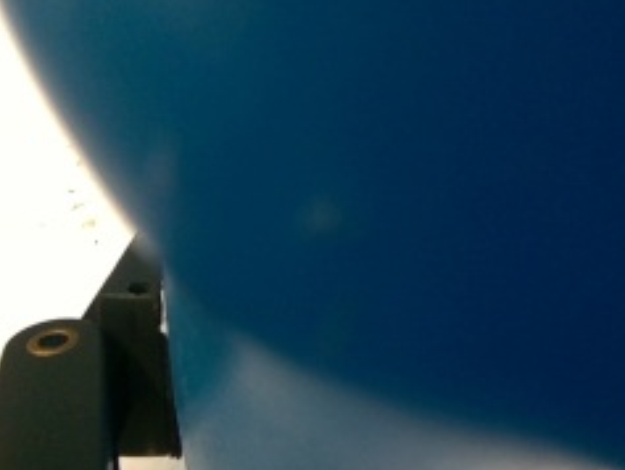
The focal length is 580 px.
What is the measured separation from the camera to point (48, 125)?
238mm

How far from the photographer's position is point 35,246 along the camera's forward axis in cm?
19.4

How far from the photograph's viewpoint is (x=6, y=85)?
0.834 feet

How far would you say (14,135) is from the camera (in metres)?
0.23

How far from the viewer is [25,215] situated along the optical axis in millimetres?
204

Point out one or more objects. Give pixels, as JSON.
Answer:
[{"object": "bottle", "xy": [465, 157]}]

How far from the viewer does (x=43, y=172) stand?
8.60 inches
